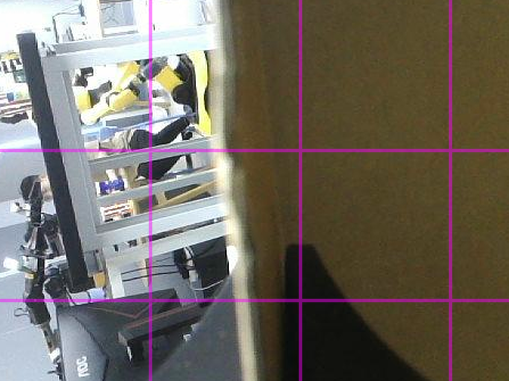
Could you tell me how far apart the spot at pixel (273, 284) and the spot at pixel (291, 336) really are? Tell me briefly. Just about 0.9 centimeters.
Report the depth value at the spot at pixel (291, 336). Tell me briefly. Roughly 9.8 centimeters.
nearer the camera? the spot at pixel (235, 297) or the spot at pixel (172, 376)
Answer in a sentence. The closer one is the spot at pixel (172, 376).
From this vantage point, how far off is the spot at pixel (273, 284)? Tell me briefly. Depth: 10.3 centimeters.
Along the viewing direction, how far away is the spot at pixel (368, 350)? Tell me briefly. 7.9 centimeters or so.
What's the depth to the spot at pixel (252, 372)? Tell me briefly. Estimated at 7.6 centimeters.
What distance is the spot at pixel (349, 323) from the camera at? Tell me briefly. 8.7 centimeters or so.
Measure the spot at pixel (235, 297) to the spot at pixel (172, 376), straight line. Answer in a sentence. I'd say 2.3 centimeters.
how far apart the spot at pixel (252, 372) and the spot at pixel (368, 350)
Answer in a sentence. That's roughly 1.6 centimeters.
